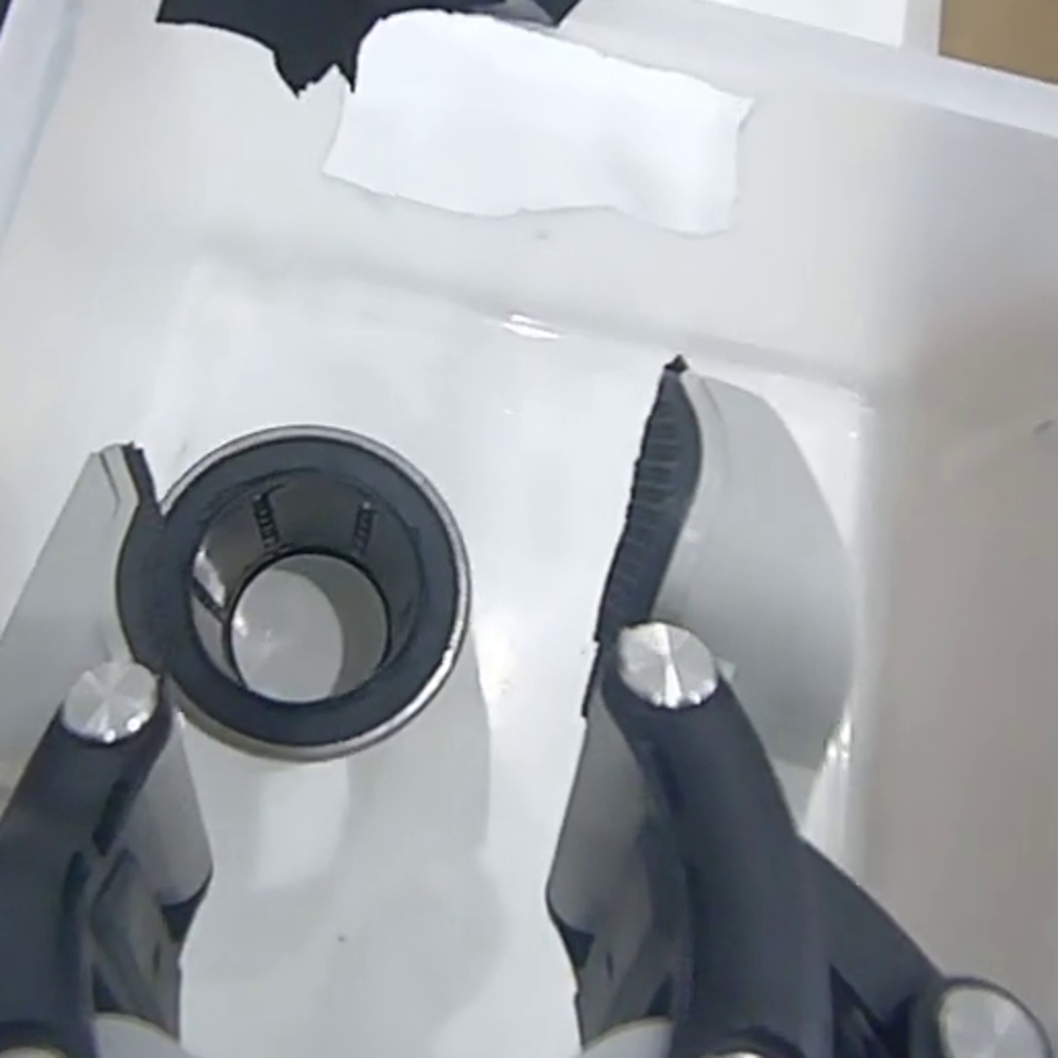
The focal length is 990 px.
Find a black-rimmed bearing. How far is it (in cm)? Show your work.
Pixel: (219, 532)
Endpoints: (240, 443), (368, 742)
Apparent span = √((368 − 240)² + (742 − 443)²) = 325 px
Actual span ≈ 5.0 cm
Depth = focal length × actual span ÷ apparent span = 990 × 5.0 ÷ 325 = 15.2 cm
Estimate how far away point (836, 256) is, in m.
0.198
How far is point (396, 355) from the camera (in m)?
0.238
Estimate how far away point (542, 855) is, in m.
0.211
